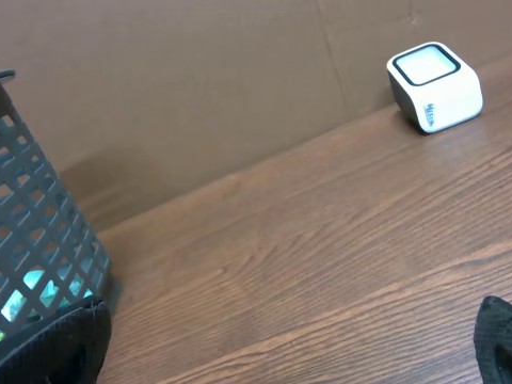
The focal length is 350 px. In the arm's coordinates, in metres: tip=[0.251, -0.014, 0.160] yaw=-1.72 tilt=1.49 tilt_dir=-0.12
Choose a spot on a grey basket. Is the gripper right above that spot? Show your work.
Grey basket: at (19, 234)
Spot straight below the gripper: below the image
Offset right in the image: about -0.248 m
Offset up in the image: about 0.168 m
Image right, in the arm's axes = (cos(yaw), sin(yaw)) = (cos(-1.72), sin(-1.72)) = (-0.149, -0.989)
Image up, in the arm's axes = (-sin(yaw), cos(yaw)) = (0.989, -0.149)
Move = offset right * image right + offset up * image up = -0.248 * (-0.149, -0.989) + 0.168 * (0.989, -0.149) = (0.203, 0.220) m
New position = tip + move = (0.251, -0.014) + (0.203, 0.220) = (0.454, 0.206) m
Length of the move = sqrt(0.203^2 + 0.220^2) = 0.299 m
Lined up (within 0.02 m)? 0.299 >= 0.02, so no
